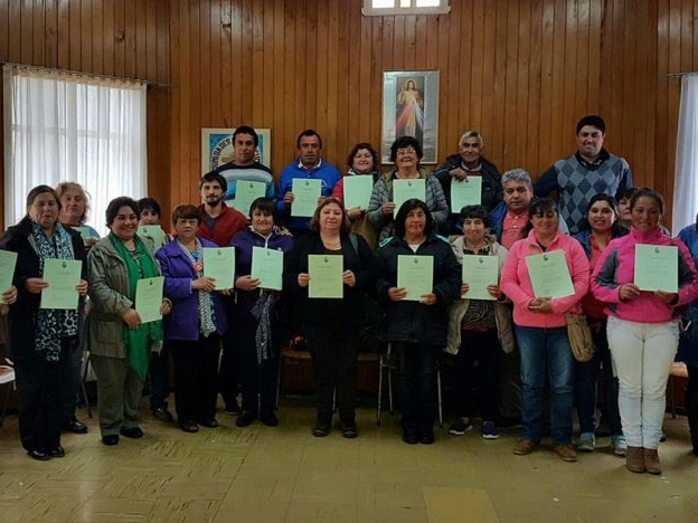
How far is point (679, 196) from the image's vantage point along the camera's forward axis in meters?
5.26

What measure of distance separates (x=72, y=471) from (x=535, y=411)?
2831 millimetres

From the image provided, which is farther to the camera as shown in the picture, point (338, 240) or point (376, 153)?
point (376, 153)

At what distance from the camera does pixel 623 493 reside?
3306 millimetres

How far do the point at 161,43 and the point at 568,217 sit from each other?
4040 mm

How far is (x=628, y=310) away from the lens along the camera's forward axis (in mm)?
3559

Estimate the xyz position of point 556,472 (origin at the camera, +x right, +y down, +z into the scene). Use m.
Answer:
(1.23, 1.25, 3.60)

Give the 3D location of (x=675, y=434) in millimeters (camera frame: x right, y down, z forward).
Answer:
(2368, 1255, 4413)

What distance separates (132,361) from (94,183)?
7.04 feet

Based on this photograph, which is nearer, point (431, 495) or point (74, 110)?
point (431, 495)

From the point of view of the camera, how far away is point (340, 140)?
225 inches

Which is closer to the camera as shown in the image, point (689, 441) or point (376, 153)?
point (689, 441)

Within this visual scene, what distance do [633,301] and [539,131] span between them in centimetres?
243

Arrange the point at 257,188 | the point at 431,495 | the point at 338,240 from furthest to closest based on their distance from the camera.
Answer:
the point at 257,188 → the point at 338,240 → the point at 431,495

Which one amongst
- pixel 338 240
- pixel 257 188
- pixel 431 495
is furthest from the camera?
pixel 257 188

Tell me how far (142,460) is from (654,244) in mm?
3308

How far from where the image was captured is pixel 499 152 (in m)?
5.56

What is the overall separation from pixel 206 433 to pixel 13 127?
309 cm

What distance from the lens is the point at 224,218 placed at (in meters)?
4.67

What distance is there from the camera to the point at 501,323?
4.13 m

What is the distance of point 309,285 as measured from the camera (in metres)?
4.06

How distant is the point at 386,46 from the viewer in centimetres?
564

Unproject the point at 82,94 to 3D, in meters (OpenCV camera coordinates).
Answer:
(-2.36, -1.48, 5.41)
